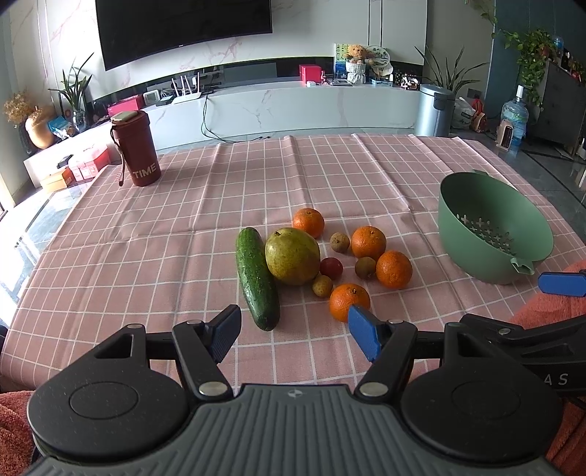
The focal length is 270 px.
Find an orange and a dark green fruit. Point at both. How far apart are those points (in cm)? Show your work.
Orange: at (347, 294), depth ≈ 27.2 cm
Dark green fruit: at (257, 281), depth ≈ 28.9 cm
Gap in the image plane ≈ 9.4 cm
Depth gap = 28.9 − 27.2 = 1.7 cm
Distance = √(gap in the image plane² + depth gap²) = √(9.4² + 1.7²) = 9.6 cm
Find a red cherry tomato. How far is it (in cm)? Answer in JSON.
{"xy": [330, 266], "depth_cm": 31.8}
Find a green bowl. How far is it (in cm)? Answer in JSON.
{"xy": [493, 232], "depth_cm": 37.7}
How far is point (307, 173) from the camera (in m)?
0.518
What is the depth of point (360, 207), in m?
0.429
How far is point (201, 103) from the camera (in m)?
1.512
